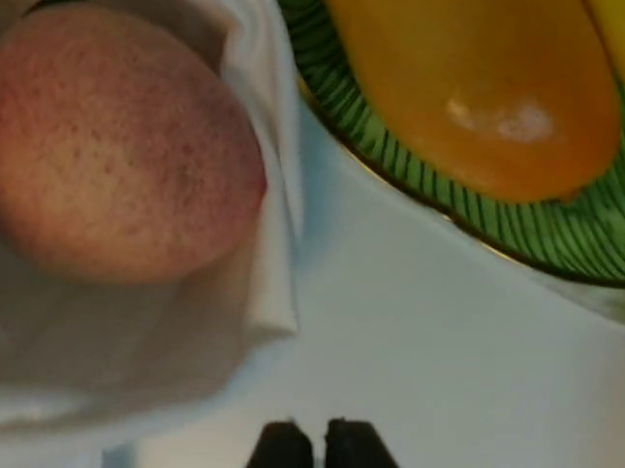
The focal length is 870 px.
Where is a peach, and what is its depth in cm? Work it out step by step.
Pixel: (109, 144)
Edge pixels: (60, 4), (156, 282)
Apparent size = sqrt((156 - 60)**2 + (282 - 4)**2) = 294 px
True size ~ 7.3 cm
Depth = focal length * true size / apparent size = 870 * 7.3 / 294 = 21.6 cm
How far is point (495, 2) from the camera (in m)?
0.228
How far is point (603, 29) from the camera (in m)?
0.237
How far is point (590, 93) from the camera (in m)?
0.230
